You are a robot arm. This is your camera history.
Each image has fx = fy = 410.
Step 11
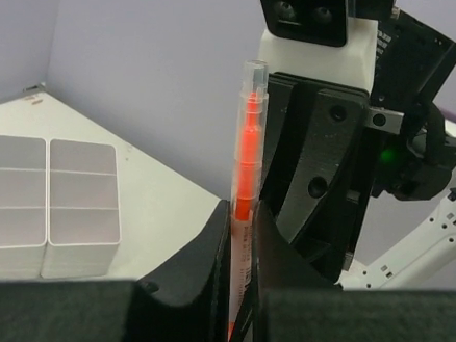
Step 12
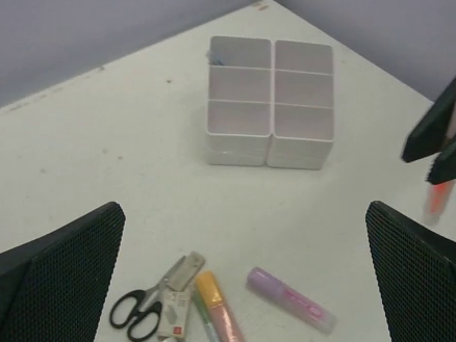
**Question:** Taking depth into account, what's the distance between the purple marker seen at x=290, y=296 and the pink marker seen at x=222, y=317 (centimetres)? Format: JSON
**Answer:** {"value_cm": 8.6}

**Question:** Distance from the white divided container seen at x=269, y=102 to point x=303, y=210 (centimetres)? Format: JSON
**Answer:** {"value_cm": 16.6}

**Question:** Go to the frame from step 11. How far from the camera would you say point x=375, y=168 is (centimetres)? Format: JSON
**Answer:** {"value_cm": 19.7}

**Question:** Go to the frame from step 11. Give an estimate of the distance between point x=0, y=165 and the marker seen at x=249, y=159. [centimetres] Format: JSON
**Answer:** {"value_cm": 55.7}

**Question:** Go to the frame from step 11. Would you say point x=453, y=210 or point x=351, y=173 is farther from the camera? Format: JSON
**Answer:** {"value": "point x=453, y=210"}

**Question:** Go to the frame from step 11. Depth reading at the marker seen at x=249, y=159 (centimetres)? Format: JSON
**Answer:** {"value_cm": 13.3}

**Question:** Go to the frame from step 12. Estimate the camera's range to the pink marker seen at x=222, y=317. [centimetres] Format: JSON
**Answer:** {"value_cm": 47.9}

